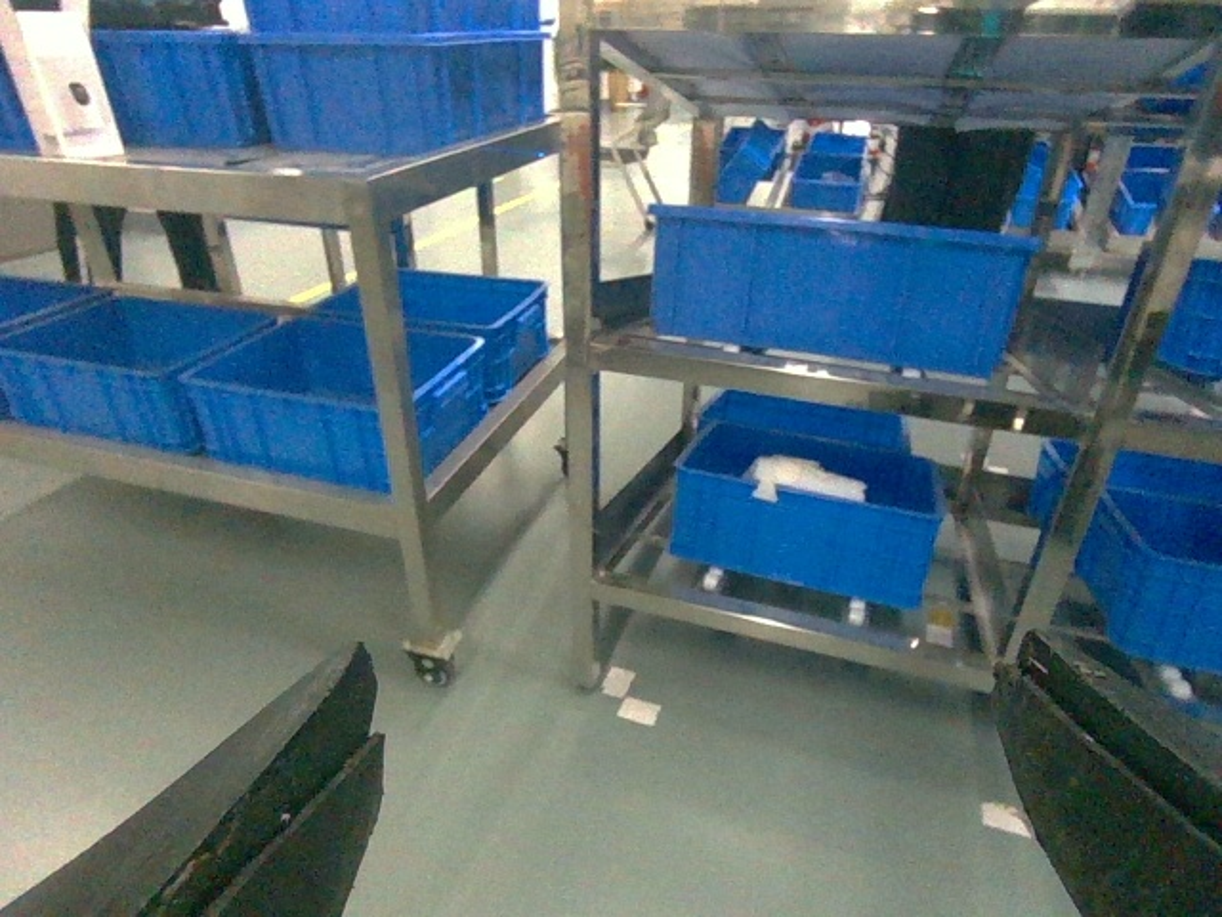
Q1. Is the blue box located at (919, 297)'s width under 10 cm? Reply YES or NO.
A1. NO

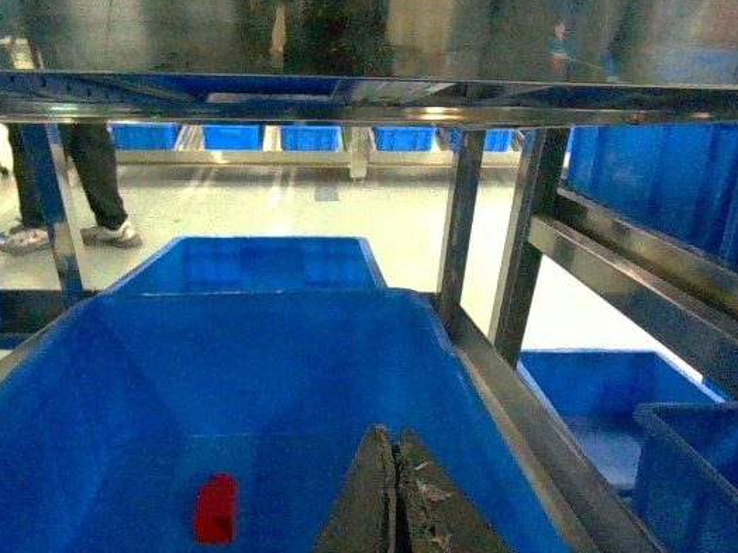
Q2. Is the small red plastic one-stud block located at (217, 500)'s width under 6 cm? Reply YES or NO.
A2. YES

